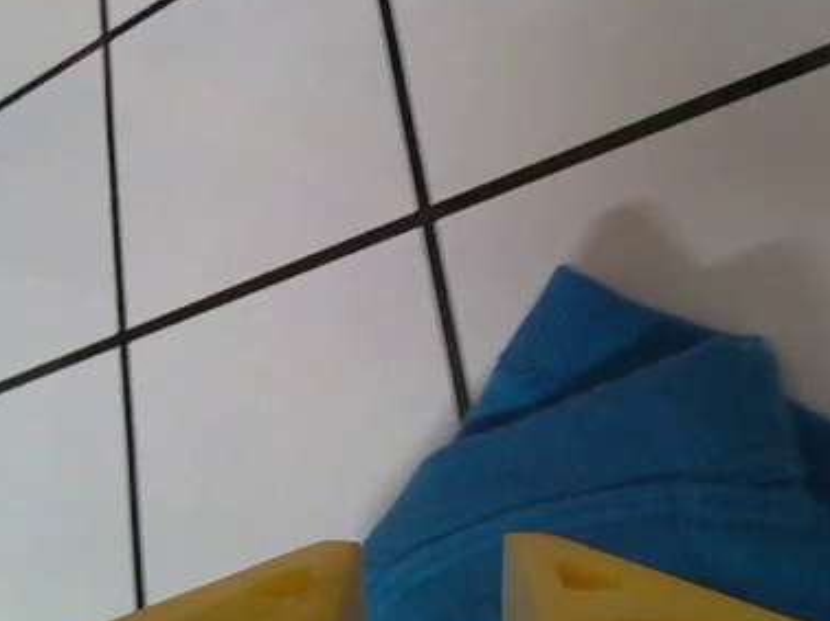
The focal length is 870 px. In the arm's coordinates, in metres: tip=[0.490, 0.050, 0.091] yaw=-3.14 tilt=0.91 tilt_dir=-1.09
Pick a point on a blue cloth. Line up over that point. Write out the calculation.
Blue cloth: at (635, 431)
Spot straight below the gripper: (649, 564)
Gap right in the picture ~ 0.004 m
Gap up in the picture ~ 0.023 m
Picture right, in the arm's axes = (cos(yaw), sin(yaw)) = (cos(-3.14), sin(-3.14)) = (-1.000, -0.002)
Picture up, in the arm's axes = (-sin(yaw), cos(yaw)) = (0.002, -1.000)
Move = gap right * picture right + gap up * picture up = 0.004 * (-1.000, -0.002) + 0.023 * (0.002, -1.000) = (-0.004, -0.023) m
Goal = tip + move = (0.490, 0.050) + (-0.004, -0.023) = (0.486, 0.027) m
Distance to move = sqrt((-0.004)**2 + (-0.023)**2) = 0.023 m
Lined up before the move (within 0.02 m)? 0.023 >= 0.02, so no
